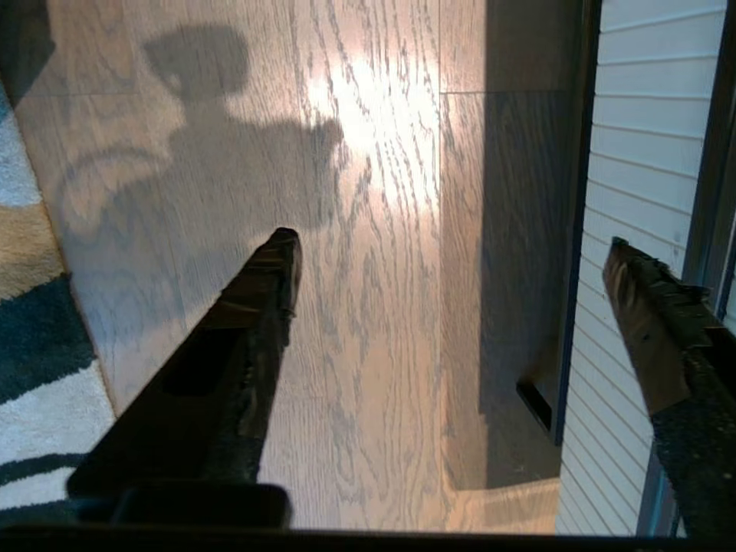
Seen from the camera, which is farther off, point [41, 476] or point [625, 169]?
Looks like point [41, 476].

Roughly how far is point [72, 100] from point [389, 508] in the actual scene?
Best guess: 55.0 cm.

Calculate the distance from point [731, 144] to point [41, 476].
The distance is about 65.5 cm.

